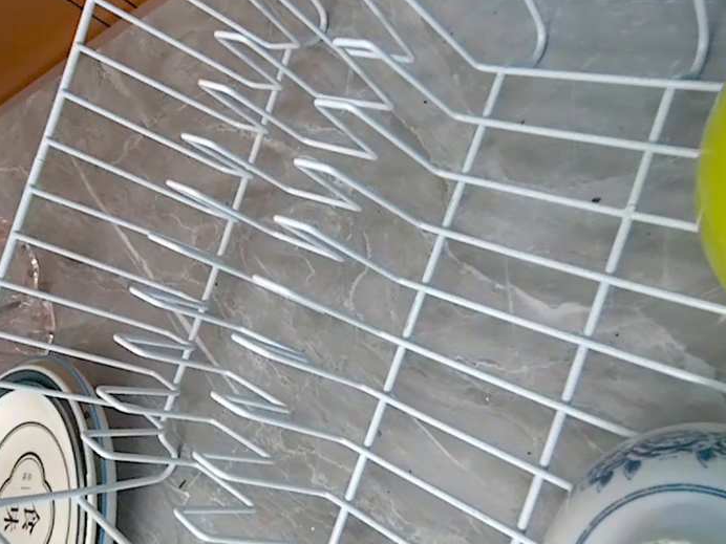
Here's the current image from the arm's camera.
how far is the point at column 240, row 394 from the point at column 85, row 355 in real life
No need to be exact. Looks like 16 cm.
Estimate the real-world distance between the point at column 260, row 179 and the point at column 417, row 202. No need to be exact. Close to 12 cm.
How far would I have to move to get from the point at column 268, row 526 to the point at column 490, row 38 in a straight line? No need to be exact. Best guess: 27 cm.
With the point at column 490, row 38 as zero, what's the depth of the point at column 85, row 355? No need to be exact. Roughly 14 cm farther from the camera.
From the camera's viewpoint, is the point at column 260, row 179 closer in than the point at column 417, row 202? no
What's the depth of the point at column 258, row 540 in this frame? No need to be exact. About 37 cm from the camera.
